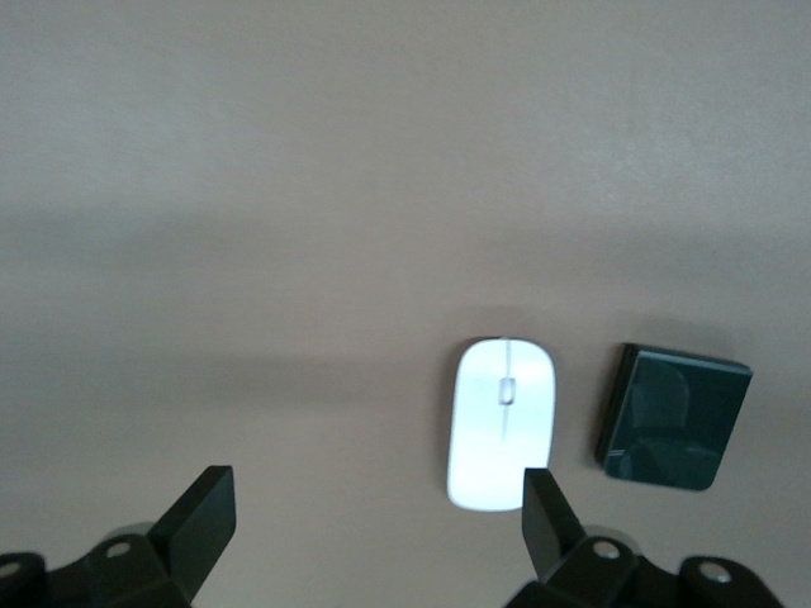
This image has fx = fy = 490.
**Suppose the camera faces due south. Is the phone located at 673,417 on the east or west side of the mouse located at 503,422?
A. west
B. east**
A

**After rotating the frame by 180°, which direction from the mouse located at 503,422, right or left, would you look to find the phone located at 673,417?
A. right
B. left**
B

